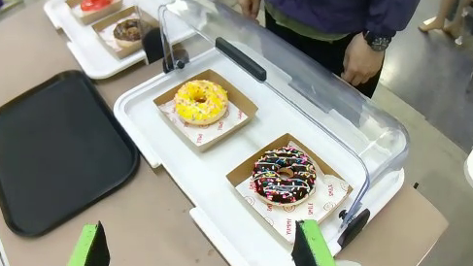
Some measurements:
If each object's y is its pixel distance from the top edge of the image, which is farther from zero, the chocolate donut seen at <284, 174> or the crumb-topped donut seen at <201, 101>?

The chocolate donut.

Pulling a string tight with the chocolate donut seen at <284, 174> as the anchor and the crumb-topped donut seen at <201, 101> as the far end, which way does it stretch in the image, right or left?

Left.

